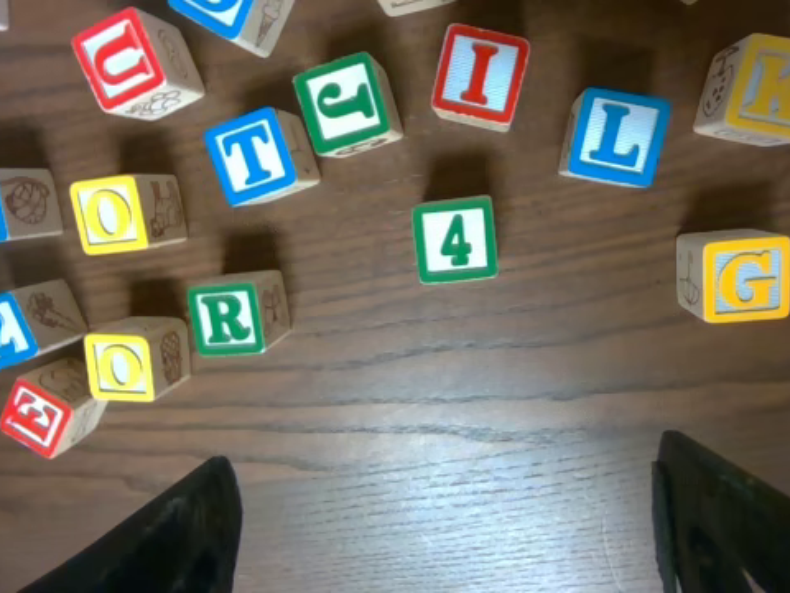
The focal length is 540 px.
<question>Loading items starting from the right side of the image, is the blue-lettered block at x=618, y=126 loaded before or after the green block at x=456, y=247?</question>
<answer>before</answer>
<question>Suppose a bug flipped the camera feed horizontally. Would the wooden block at x=771, y=74 then show up to the right or left of the red-bordered cube at x=486, y=55?</question>
<answer>left</answer>
<question>To push the blue-lettered block at x=618, y=126 away from the red-bordered cube at x=486, y=55, which side of the blue-lettered block at x=618, y=126 does my hand go on, left or right, from the camera's view?</question>
<answer>left</answer>
<question>Hooking the wooden block at x=771, y=74 and towing it rightward across the picture would take it which way, toward the centre or away from the centre?</question>
<answer>away from the centre</answer>
